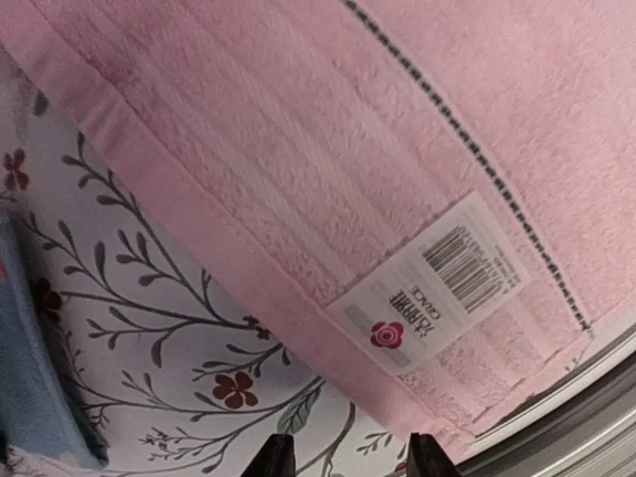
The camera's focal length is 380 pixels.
If a hand at the photo's centre reaches for the blue towel at (40, 424), does it go left or right? Format: JSON
=> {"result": "left"}
Which way should the blue towel at (40, 424) slide to get closer to the centre of the photo, right or left? Format: JSON
=> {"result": "right"}
Left or right: which direction should I push the white barcode label at (459, 269) to close its gap with the photo's centre line? Format: JSON
=> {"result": "left"}
